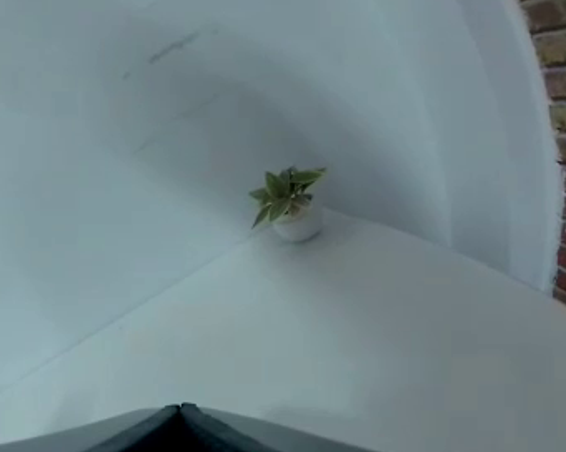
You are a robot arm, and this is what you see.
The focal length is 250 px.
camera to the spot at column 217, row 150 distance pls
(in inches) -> 14.1 inches
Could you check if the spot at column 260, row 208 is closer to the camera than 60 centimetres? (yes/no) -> yes
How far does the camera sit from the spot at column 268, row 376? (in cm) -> 16.3 centimetres
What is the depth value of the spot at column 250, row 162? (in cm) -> 38.0 centimetres
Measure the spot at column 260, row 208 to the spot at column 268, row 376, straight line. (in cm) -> 19.2 centimetres
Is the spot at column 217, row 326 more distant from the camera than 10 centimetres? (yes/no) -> yes
